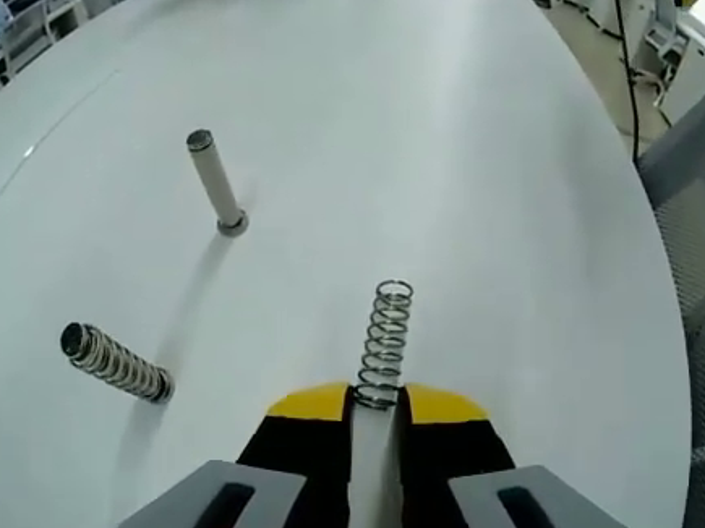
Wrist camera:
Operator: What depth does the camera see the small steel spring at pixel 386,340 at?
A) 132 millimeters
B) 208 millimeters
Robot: A) 132 millimeters
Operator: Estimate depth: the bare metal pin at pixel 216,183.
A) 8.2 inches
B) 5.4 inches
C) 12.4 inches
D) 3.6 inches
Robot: B) 5.4 inches
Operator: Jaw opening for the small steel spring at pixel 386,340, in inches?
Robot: 0.6 inches
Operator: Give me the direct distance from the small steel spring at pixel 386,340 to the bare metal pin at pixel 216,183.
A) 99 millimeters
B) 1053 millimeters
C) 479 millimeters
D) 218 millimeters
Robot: A) 99 millimeters
